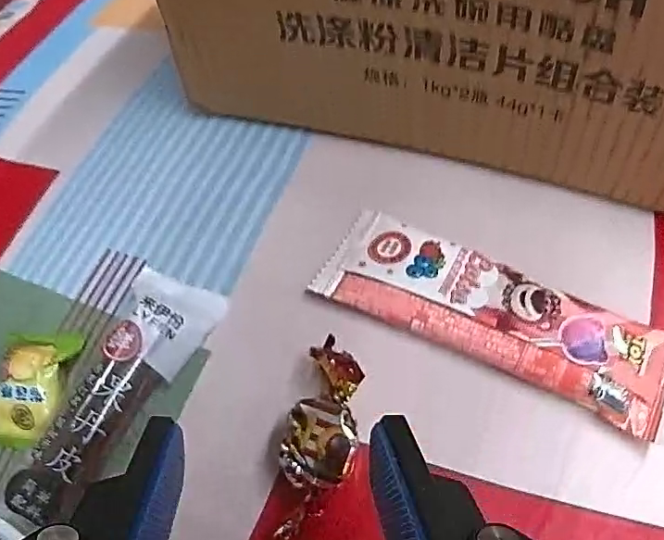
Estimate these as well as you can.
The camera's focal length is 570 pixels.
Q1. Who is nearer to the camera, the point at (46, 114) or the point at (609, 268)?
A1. the point at (609, 268)

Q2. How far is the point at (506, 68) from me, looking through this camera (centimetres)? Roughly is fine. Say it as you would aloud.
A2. seventeen centimetres

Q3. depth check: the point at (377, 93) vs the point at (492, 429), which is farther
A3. the point at (377, 93)

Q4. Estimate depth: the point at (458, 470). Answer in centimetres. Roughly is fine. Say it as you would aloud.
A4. sixteen centimetres

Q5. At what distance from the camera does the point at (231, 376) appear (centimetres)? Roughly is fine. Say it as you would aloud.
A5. eighteen centimetres

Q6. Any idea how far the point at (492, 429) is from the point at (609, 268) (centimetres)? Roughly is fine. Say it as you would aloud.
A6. eight centimetres

